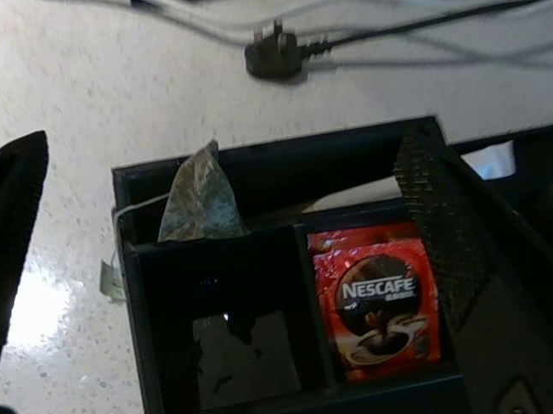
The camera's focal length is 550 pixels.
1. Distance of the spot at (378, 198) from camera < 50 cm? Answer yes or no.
yes
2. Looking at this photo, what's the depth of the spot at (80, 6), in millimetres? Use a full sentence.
Looking through the camera, the spot at (80, 6) is about 376 mm away.
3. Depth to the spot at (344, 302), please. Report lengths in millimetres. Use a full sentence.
In camera coordinates, the spot at (344, 302) has a depth of 291 mm.
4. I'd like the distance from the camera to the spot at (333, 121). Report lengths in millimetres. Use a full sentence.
The camera is separated from the spot at (333, 121) by 392 mm.
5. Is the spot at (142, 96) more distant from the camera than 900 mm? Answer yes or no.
no
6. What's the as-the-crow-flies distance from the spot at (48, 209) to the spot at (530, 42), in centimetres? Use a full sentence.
The distance from the spot at (48, 209) to the spot at (530, 42) is 36.9 cm.
